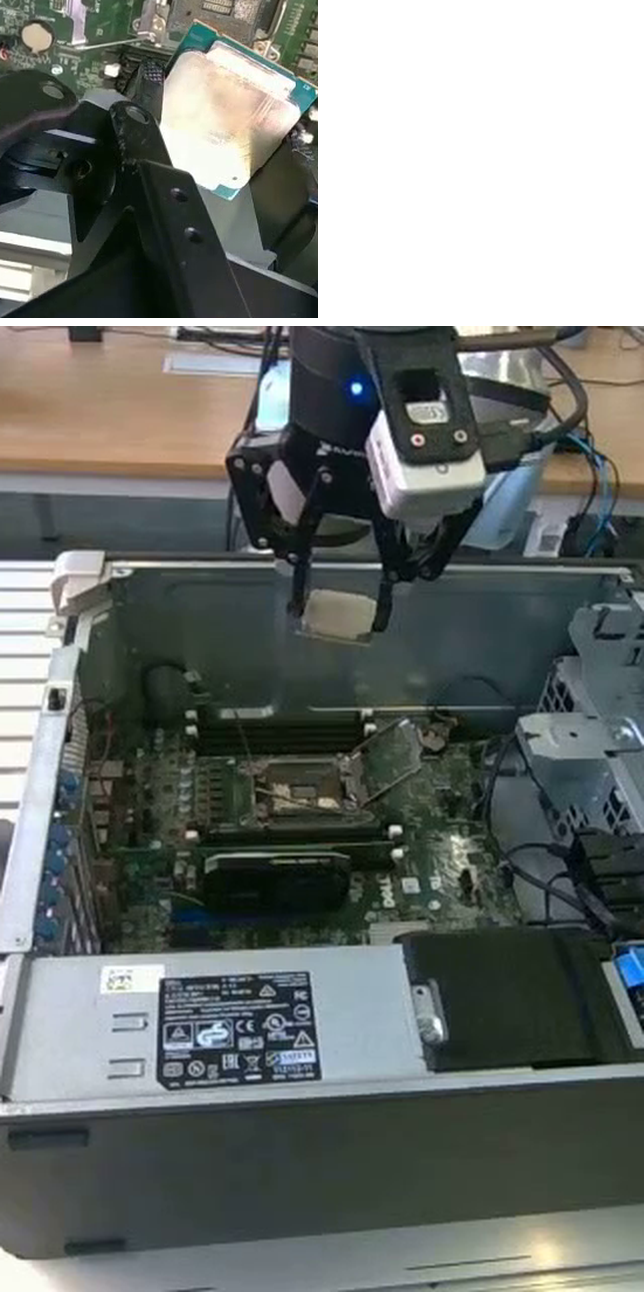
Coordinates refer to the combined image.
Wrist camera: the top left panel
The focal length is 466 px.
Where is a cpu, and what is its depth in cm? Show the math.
Position in the image: (229, 119)
Edges: (163, 81), (278, 148)
Size in the image = √((278 − 163)² + (148 − 81)²) = 133 px
Real size ≈ 4.3 cm
Distance = focal length × real size / size in the image = 466 × 4.3 / 133 = 15.1 cm
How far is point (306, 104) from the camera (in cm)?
14.1
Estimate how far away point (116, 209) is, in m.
0.09
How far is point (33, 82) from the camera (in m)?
0.10
